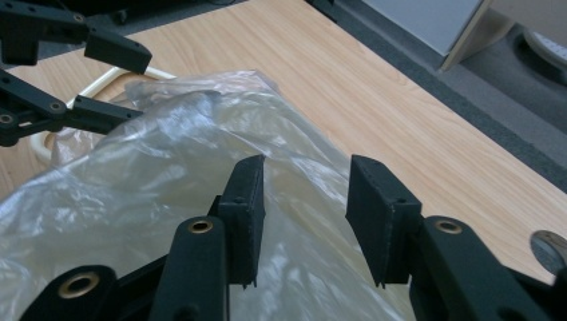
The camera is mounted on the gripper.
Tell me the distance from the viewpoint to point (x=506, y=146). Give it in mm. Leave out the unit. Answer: 1155
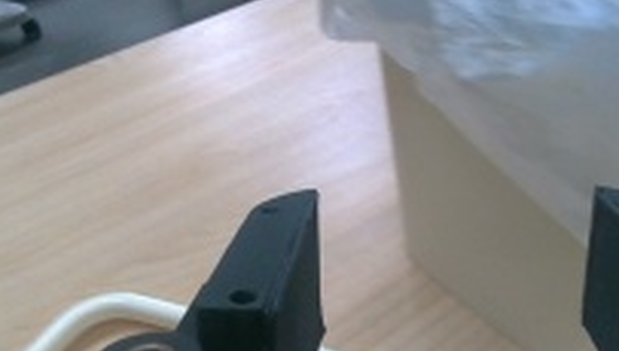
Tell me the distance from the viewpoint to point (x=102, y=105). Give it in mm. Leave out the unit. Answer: 485
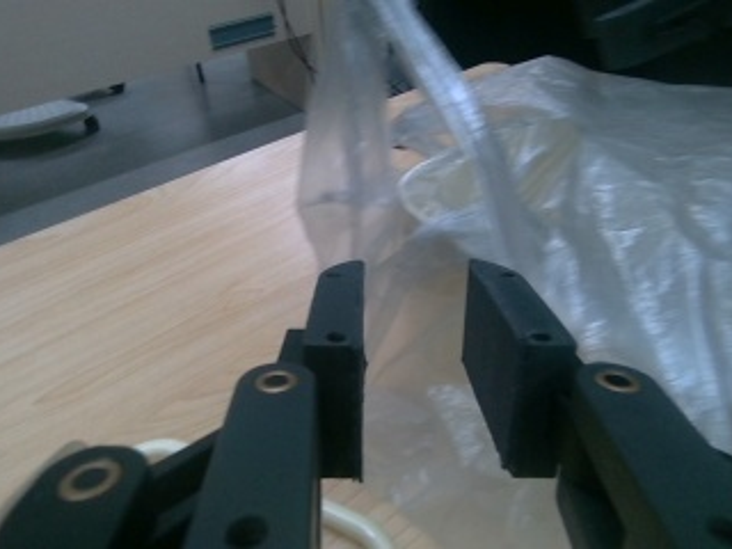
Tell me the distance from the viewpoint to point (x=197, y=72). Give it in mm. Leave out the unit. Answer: 2125
